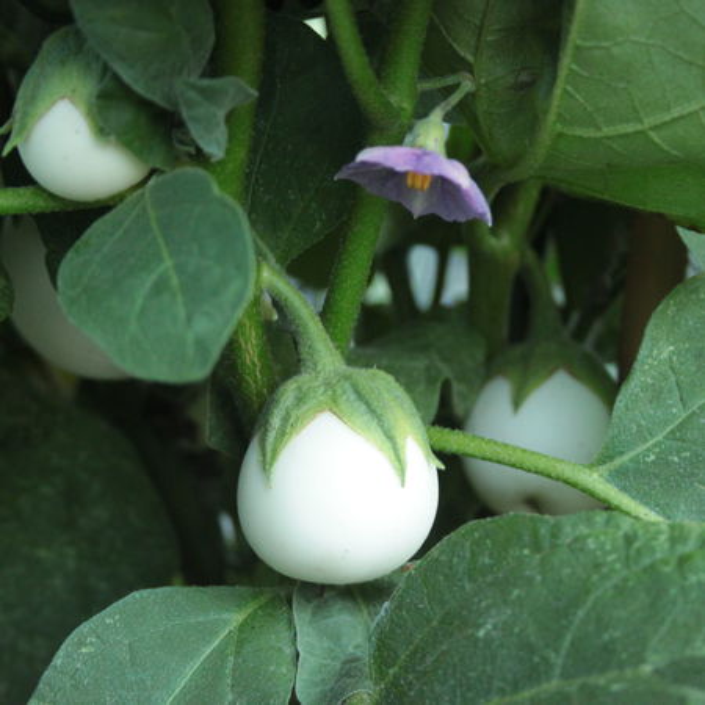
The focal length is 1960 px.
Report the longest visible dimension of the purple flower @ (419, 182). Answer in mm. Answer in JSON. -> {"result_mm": 38}
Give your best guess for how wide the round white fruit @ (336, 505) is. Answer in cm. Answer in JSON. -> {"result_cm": 4.9}
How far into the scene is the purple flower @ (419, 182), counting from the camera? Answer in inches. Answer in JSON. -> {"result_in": 19.5}
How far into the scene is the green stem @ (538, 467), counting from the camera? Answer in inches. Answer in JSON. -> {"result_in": 20.7}
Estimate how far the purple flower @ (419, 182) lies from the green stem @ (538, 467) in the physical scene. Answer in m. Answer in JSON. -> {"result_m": 0.086}
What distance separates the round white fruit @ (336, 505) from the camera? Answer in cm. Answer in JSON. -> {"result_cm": 48.2}
